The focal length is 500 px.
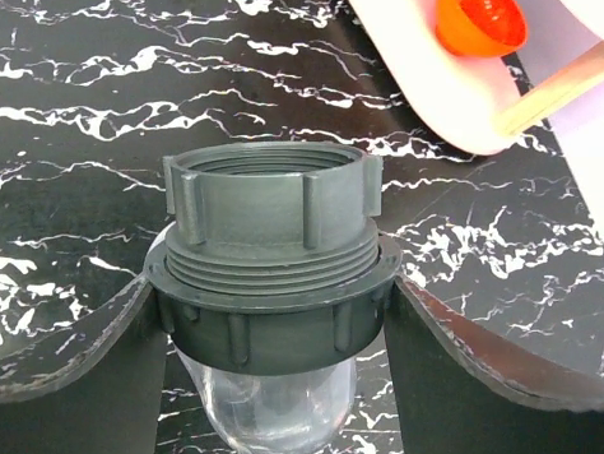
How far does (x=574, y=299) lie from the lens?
54.0 cm

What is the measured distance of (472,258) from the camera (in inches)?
19.16

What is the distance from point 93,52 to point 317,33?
0.23 meters

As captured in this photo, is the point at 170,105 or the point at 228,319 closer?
the point at 228,319

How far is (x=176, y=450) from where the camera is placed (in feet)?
0.98

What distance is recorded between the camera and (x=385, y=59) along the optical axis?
520 millimetres

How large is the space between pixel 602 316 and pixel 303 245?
0.56 metres

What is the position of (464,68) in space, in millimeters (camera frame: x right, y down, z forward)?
(181, -177, 555)

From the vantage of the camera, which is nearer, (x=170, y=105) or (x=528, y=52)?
(x=170, y=105)

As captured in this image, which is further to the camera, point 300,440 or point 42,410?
point 300,440

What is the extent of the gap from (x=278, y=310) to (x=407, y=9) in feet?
1.73

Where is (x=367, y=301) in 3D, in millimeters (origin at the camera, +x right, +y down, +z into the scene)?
(15, 17, 117)

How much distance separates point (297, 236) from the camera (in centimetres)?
10.9

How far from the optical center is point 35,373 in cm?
7.7

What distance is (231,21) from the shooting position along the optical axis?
454mm

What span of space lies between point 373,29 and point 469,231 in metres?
0.23

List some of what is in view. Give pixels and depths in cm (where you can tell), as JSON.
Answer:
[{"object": "grey ring fitting", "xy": [268, 265]}, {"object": "clear tube", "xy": [268, 406]}, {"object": "orange bowl", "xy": [481, 10], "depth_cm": 54.4}]

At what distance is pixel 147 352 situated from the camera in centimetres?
11.7
